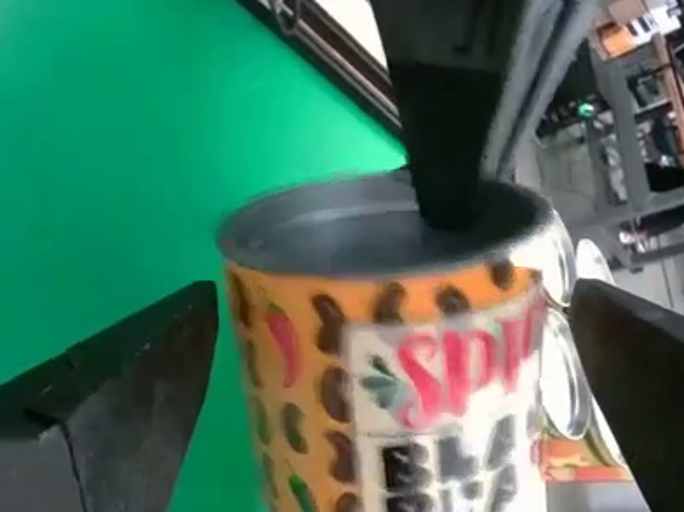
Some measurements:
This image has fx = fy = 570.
How much lateral travel brings the tool tip in line with the can at pixel (x=390, y=310) in inches? Number only. Count left as positive.
0.2

